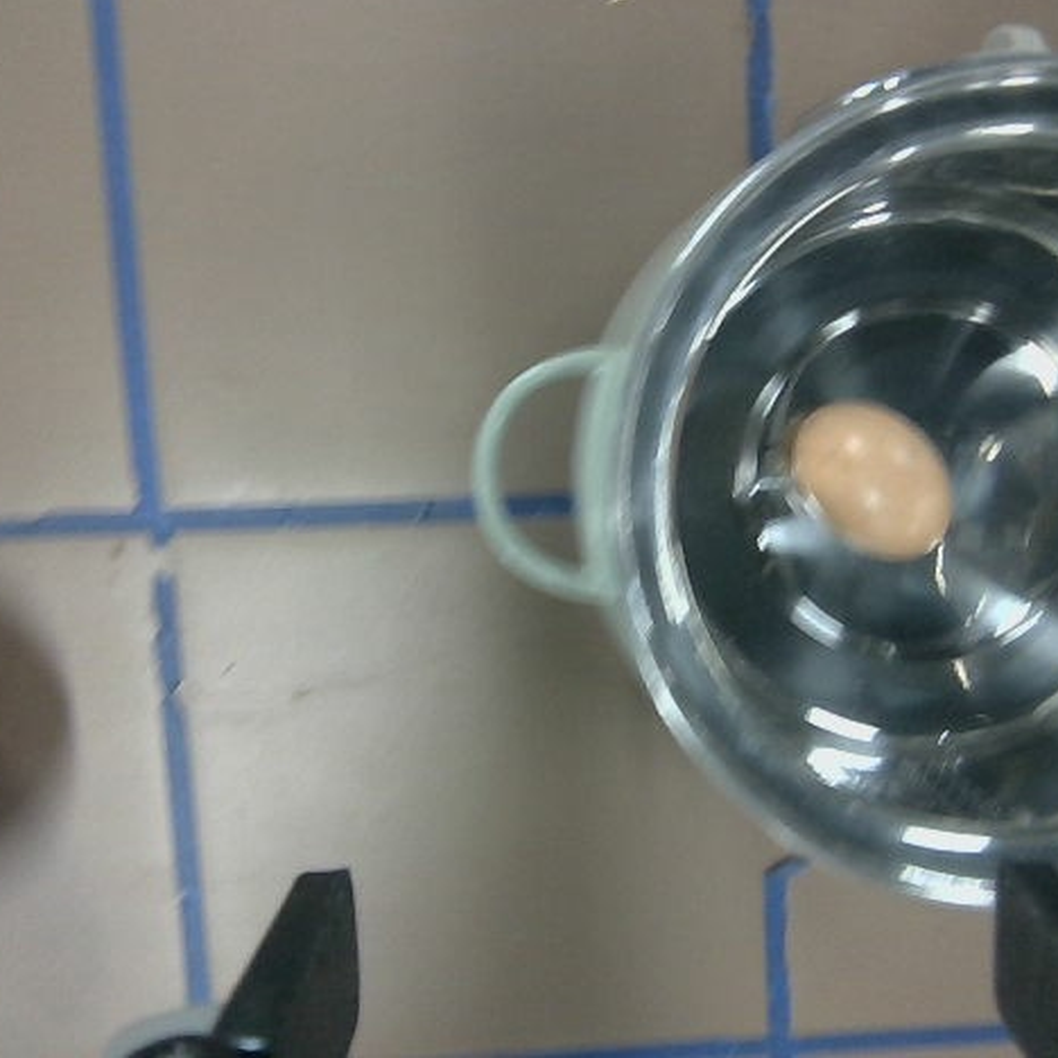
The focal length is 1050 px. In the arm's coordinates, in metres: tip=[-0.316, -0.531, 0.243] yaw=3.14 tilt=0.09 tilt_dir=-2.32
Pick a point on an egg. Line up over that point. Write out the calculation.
Egg: at (869, 469)
Going straight down, the gripper lands at: (586, 630)
Offset right in the image ≈ 0.089 m
Offset up in the image ≈ 0.063 m
Image right, in the arm's axes = (cos(yaw), sin(yaw)) = (cos(3.14), sin(3.14)) = (-1.000, 0.002)
Image up, in the arm's axes = (-sin(yaw), cos(yaw)) = (-0.002, -1.000)
Move = offset right * image right + offset up * image up = 0.089 * (-1.000, 0.002) + 0.063 * (-0.002, -1.000) = (-0.089, -0.063) m
New position = tip + move = (-0.316, -0.531) + (-0.089, -0.063) = (-0.405, -0.594) m
Length of the move = sqrt((-0.089)^2 + (-0.063)^2) = 0.109 m
Lined up to begin with (within 0.02 m)? 0.109 >= 0.02, so no
